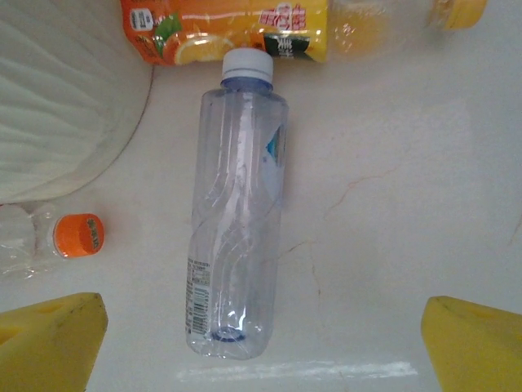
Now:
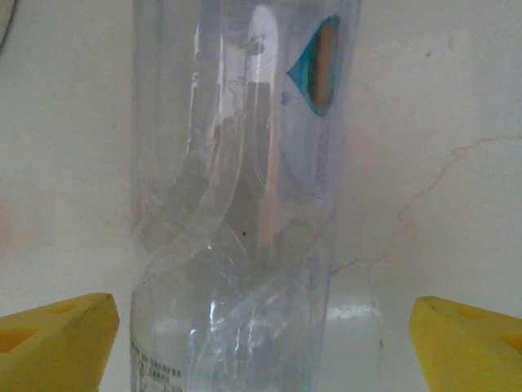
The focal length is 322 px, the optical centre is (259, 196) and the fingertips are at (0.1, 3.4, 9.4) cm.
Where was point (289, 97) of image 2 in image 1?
[266, 159]
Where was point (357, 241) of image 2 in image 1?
[302, 232]
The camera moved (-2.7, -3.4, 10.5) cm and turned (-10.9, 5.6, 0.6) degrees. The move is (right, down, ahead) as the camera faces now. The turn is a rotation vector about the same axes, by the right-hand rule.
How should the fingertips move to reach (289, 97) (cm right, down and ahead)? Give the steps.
In image 1: (266, 159)
Lens distortion: small
Without the rotation = (266, 159) rotated by (10.9, -5.6, -0.6) degrees = (233, 95)
Disparity in x = 233 - 289 = -56 px
Pixels from centre = 233 - 259 = -26 px
Depth = (focal length * move right - pixels from centre * move ahead) / disparity = (322 * (-2.7) - (-26) * 10.5) / (-56) = (-869.4 - (-273)) / (-56) = -596.4 / (-56) = 10.7 cm
Right of the camera = (x - centre x) * depth / focal length = (289 - 259) * 10.7 / 322 = 1.0 cm
Down from the camera = (y - centre y) * depth / focal length = (97 - 196) * 10.7 / 322 = -3.3 cm
From the fingertips = (right, down, depth) - fingertips = (1.0, -3.3, 10.7) - (0.1, 3.4, 9.4) = (0.9, -6.7, 1.3) cm
If I closed now, would that point be between the fingertips? no
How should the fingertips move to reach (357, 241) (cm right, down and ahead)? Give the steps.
In image 1: (302, 232)
Lens distortion: small
Without the rotation = (302, 232) rotated by (10.9, -5.6, -0.6) degrees = (270, 170)
Disparity in x = 270 - 357 = -87 px
Pixels from centre = 270 - 259 = 11 px
Depth = (focal length * move right - pixels from centre * move ahead) / disparity = (322 * (-2.7) - 11 * 10.5) / (-87) = (-869.4 - 115.5) / (-87) = -984.9 / (-87) = 11.3 cm
Right of the camera = (x - centre x) * depth / focal length = (357 - 259) * 11.3 / 322 = 3.4 cm
Down from the camera = (y - centre y) * depth / focal length = (241 - 196) * 11.3 / 322 = 1.6 cm
From the fingertips = (right, down, depth) - fingertips = (3.4, 1.6, 11.3) - (0.1, 3.4, 9.4) = (3.3, -1.8, 1.9) cm
If I closed now, would that point be between the fingertips? no
